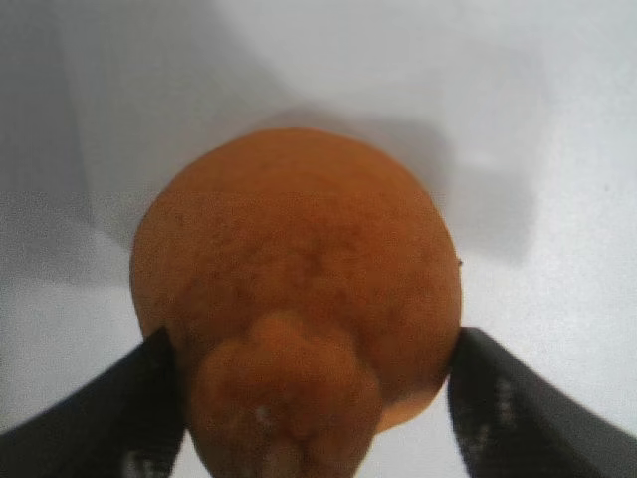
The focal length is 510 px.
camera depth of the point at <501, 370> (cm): 10
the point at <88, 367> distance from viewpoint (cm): 18
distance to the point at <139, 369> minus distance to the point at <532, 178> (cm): -5
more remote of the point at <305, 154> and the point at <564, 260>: point at <564, 260>
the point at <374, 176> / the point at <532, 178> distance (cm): 5
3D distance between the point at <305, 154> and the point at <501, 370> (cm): 6
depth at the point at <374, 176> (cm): 12
